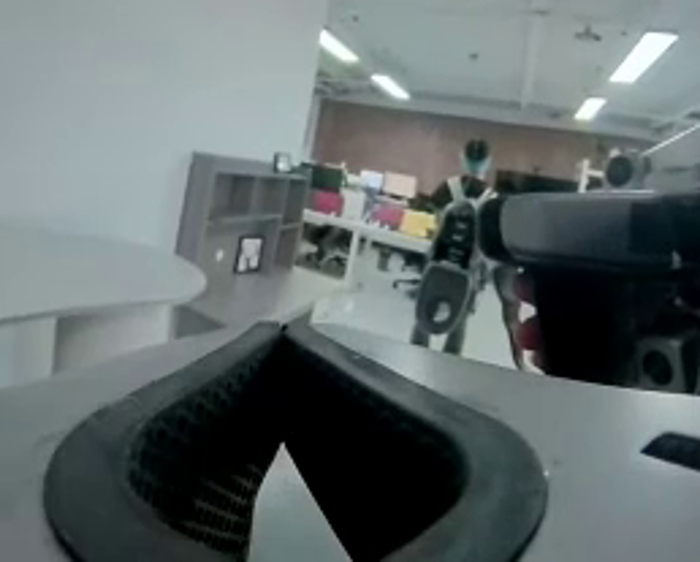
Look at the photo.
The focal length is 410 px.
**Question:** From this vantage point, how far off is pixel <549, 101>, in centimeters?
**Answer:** It's roughly 452 centimeters from the lens.

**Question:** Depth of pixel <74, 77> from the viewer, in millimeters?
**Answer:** Roughly 923 millimeters from the viewpoint.

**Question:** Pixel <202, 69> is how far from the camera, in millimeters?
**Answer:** Approximately 1375 millimeters.

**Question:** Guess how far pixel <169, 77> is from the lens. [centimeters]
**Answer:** That's 125 centimeters.

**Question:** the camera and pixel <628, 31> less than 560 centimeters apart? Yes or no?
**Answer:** yes

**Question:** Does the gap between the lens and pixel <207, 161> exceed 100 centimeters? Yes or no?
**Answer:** yes

